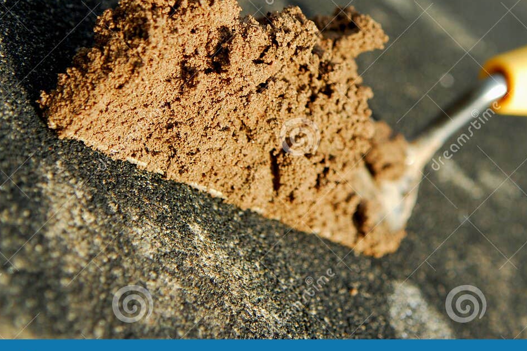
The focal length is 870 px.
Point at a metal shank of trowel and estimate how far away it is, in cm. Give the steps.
Position in the image: (458, 116)
Endpoints: (412, 156), (504, 78)
Apparent span = √((504 − 412)² + (156 − 78)²) = 121 px
True span ≈ 5.1 cm
Distance from the camera = focal length × true span / apparent span = 870 × 5.1 / 121 = 36.7 cm
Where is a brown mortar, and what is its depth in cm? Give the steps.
Position in the image: (236, 103)
Endpoints: (79, 50), (398, 170)
Apparent span = √((398 − 79)² + (170 − 50)²) = 341 px
True span ≈ 11.8 cm
Distance from the camera = focal length × true span / apparent span = 870 × 11.8 / 341 = 30.1 cm
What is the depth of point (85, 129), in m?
0.29
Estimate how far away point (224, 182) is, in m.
0.31
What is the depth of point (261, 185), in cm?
31.7
